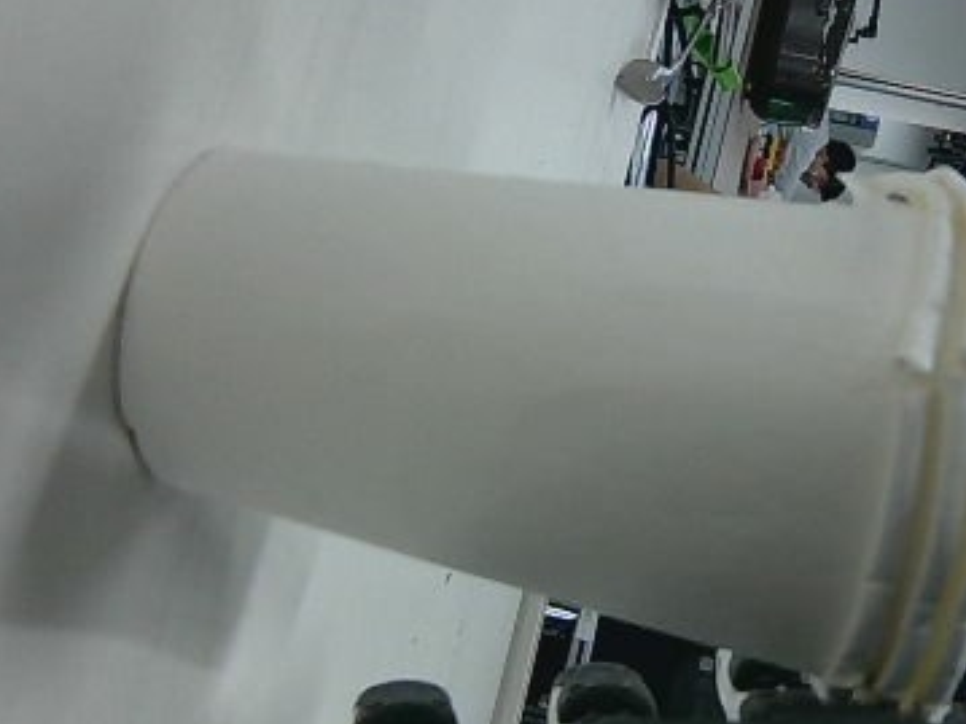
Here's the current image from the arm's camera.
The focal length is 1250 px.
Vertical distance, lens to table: 9 centimeters
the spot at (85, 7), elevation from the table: 0 centimeters
